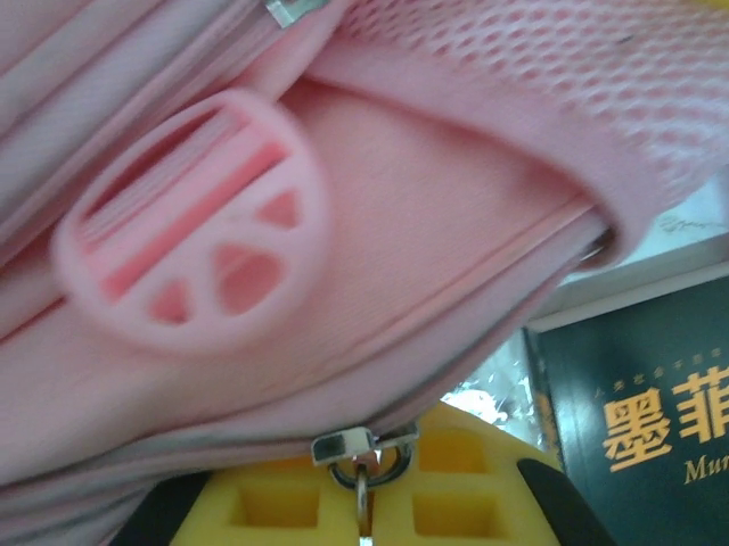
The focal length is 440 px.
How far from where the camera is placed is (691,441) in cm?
16.6

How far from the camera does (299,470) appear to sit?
6.1 cm

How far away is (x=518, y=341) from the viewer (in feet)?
0.54

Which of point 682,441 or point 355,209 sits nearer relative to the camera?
point 355,209

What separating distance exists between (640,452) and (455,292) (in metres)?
0.16

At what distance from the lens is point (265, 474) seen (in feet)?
0.20

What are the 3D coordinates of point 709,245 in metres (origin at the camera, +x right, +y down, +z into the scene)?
(0.139, -0.011, 0.176)

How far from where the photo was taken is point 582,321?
15.8cm

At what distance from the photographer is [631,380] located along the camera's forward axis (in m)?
0.16

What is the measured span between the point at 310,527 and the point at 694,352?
167 mm

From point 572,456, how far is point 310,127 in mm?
157

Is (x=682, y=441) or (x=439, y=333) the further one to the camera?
(x=682, y=441)

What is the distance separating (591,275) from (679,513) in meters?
0.10

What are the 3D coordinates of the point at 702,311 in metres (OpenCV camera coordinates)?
(0.128, 0.015, 0.165)

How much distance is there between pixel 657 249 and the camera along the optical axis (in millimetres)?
171

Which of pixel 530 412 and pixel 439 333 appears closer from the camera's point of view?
pixel 439 333

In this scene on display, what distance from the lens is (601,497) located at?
6.43 inches

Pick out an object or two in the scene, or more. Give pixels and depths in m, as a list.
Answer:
- round pink plastic buckle (194,239): 0.052 m
